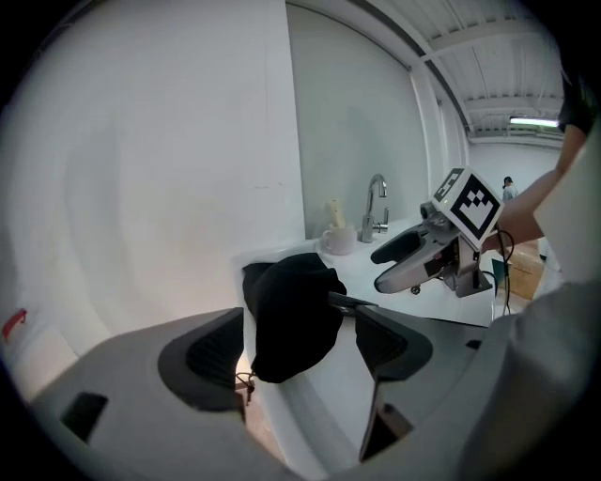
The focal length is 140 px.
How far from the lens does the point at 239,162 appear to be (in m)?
0.346

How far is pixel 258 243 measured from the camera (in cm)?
42.2

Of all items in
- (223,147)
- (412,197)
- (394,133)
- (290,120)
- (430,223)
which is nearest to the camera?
(430,223)

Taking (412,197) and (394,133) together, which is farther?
(412,197)

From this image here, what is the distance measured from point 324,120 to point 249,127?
15.89 inches

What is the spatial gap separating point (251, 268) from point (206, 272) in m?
0.153

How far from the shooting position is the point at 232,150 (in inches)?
13.00

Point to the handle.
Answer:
[350, 302]

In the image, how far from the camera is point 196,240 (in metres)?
0.346

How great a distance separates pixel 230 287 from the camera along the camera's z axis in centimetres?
41.3

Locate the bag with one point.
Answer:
[291,314]

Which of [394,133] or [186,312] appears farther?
[394,133]

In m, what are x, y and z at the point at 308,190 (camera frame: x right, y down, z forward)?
(0.033, -0.211, 0.585)

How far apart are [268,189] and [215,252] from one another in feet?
0.784

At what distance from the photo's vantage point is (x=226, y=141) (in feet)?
1.039

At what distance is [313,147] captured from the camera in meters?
0.550

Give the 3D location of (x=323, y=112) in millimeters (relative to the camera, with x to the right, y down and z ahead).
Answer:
(107, -597, 528)

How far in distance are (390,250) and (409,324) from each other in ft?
0.706

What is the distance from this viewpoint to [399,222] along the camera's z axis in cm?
78.7
